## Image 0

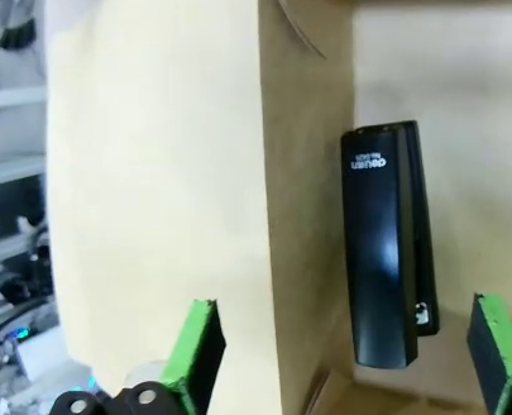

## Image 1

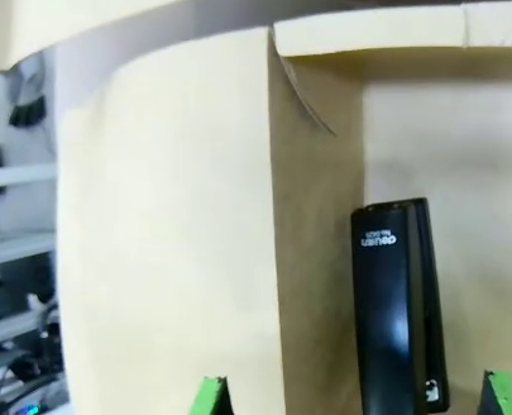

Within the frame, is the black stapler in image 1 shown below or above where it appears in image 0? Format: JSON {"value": "below"}
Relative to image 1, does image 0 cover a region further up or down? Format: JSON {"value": "down"}
